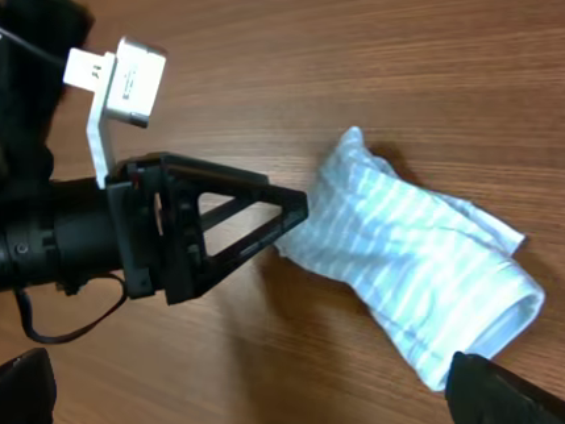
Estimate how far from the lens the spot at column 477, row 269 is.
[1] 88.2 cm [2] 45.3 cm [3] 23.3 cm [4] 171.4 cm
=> [3] 23.3 cm
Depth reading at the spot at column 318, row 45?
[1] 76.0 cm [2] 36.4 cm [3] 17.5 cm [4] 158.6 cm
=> [2] 36.4 cm
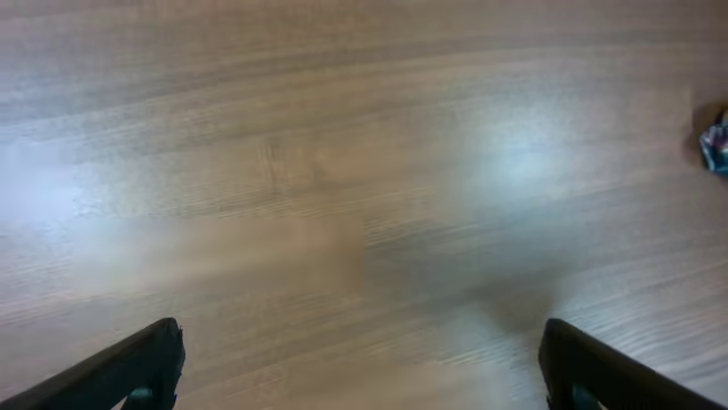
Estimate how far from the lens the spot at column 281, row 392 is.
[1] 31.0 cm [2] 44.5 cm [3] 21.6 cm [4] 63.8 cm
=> [1] 31.0 cm
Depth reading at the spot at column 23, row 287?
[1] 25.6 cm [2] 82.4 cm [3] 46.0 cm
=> [1] 25.6 cm
